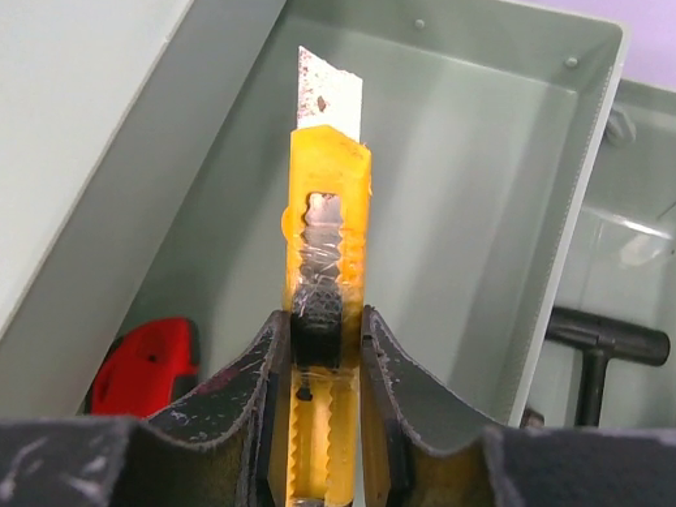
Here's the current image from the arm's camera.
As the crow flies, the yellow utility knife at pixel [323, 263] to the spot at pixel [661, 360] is 10.2 in.
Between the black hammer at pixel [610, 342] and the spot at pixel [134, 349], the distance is 10.2 in.
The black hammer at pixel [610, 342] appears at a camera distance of 11.7 in.
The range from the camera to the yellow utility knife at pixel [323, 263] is 5.3 in.
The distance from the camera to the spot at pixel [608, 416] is 11.8 in.
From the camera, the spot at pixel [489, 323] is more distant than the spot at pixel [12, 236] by 1.6 in.
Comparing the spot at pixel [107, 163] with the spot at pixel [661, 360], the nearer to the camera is the spot at pixel [107, 163].
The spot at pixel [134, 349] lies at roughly 7.5 in from the camera.
